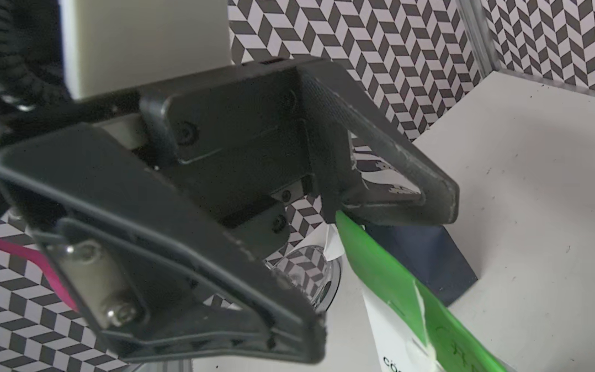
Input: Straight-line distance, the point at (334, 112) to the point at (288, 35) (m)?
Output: My estimate is 0.491 m.
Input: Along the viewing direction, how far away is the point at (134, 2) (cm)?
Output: Looks like 12.7 cm.
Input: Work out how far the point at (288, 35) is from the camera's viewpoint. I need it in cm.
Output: The camera is 59.6 cm from the point at (288, 35).
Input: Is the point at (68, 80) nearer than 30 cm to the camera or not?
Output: yes
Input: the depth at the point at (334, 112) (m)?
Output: Around 0.141 m.
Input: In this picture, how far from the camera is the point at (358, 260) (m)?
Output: It's about 0.127 m away.
